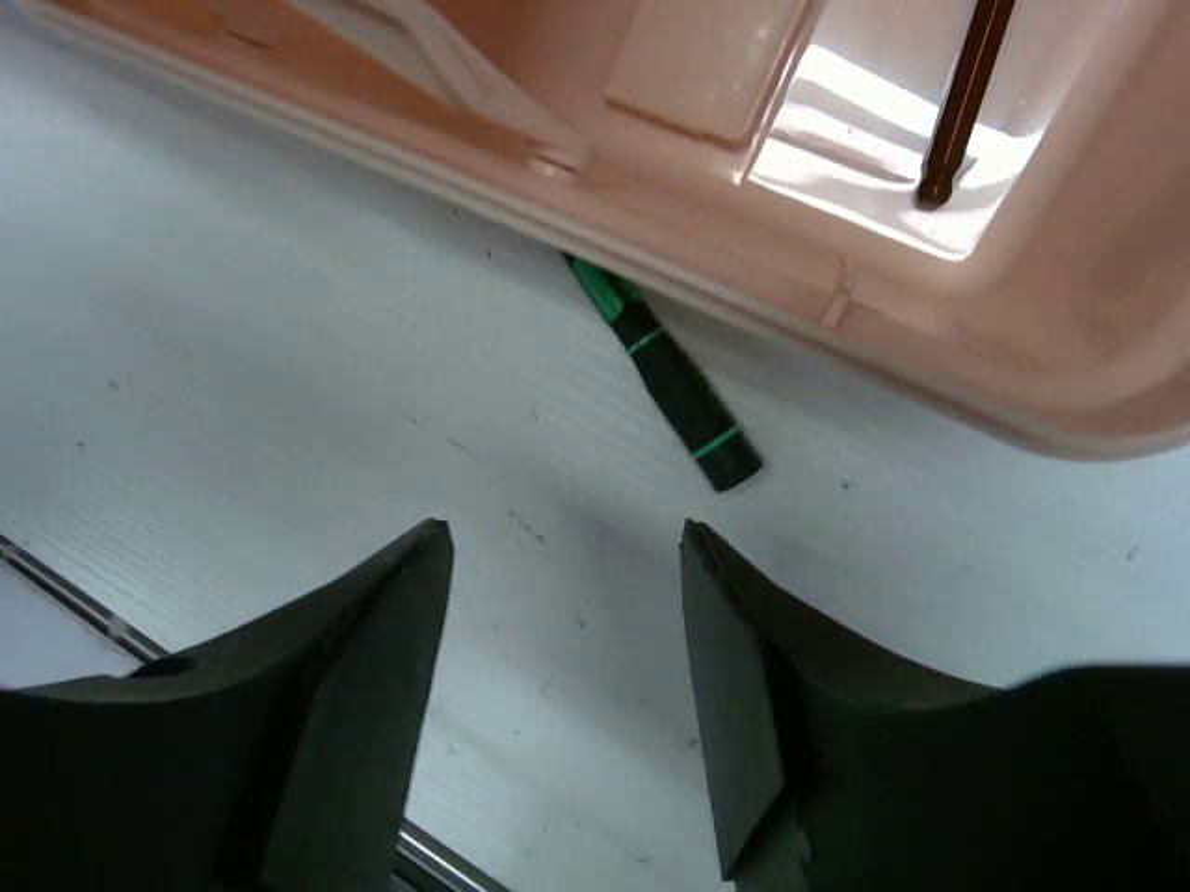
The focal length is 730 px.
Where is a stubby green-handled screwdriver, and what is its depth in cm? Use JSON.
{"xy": [683, 394], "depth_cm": 21.1}
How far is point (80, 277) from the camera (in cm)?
27.5
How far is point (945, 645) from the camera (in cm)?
21.2
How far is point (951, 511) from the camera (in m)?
0.202
